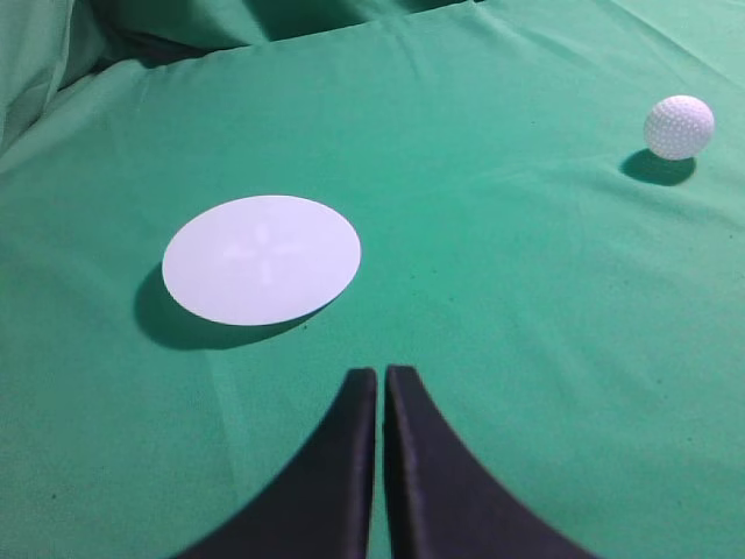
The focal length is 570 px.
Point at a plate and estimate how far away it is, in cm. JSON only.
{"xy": [261, 260], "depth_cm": 35.0}
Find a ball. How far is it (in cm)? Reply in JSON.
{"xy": [679, 126], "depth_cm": 35.6}
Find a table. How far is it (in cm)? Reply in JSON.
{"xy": [501, 303], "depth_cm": 30.5}
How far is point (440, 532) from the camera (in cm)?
6.5
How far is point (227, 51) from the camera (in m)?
0.665
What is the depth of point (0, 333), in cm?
33.9
